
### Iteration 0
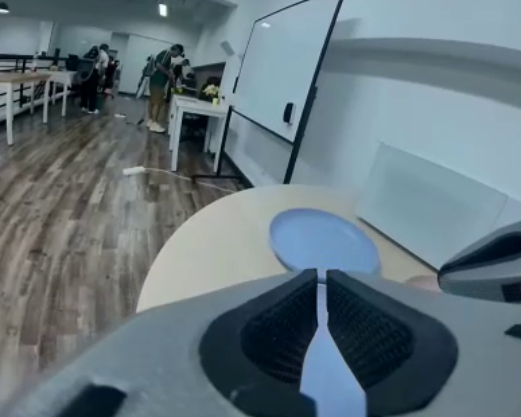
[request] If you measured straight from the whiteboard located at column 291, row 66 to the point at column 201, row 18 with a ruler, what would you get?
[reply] 490 centimeters
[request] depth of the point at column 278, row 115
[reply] 114 centimeters
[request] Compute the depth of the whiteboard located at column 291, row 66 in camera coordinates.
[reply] 99 centimeters
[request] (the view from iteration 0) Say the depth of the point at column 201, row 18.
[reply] 374 centimeters
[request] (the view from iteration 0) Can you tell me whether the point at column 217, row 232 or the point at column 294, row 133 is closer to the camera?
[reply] the point at column 217, row 232

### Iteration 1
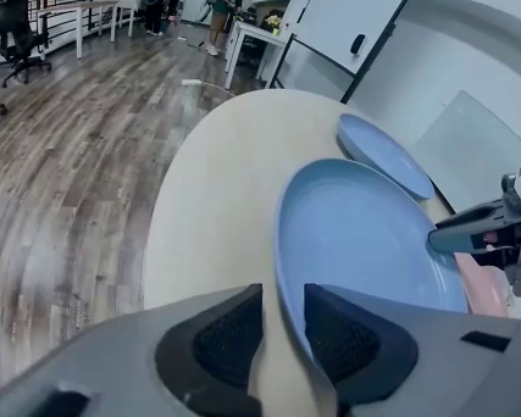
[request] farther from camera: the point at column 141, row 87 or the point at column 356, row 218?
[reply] the point at column 141, row 87
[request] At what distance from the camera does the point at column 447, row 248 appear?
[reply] 15 centimeters

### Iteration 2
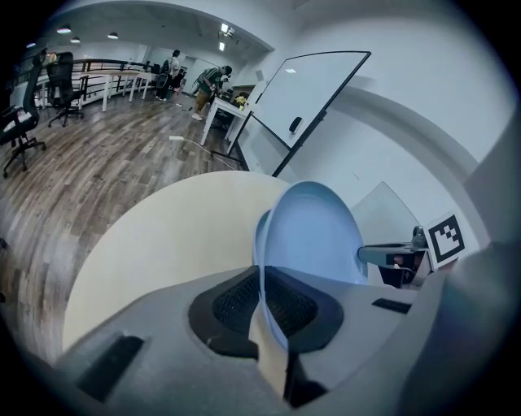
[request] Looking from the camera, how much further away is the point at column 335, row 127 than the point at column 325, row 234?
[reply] 61 centimeters
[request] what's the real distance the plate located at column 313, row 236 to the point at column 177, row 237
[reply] 20 centimeters
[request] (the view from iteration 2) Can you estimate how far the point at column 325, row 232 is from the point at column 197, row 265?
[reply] 21 centimeters
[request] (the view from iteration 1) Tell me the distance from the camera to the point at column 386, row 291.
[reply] 15 centimeters
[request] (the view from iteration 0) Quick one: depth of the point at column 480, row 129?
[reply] 44 centimeters
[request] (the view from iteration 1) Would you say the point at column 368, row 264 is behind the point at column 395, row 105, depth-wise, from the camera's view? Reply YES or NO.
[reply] NO
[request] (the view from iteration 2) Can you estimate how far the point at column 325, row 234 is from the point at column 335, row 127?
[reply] 105 centimeters
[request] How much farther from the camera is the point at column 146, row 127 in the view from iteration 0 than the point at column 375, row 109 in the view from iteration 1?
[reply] 257 centimeters
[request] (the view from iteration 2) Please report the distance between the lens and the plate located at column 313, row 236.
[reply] 18 centimeters
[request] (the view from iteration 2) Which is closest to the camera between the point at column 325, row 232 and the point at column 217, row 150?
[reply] the point at column 325, row 232
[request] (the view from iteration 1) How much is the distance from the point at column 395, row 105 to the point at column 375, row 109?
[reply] 16 centimeters
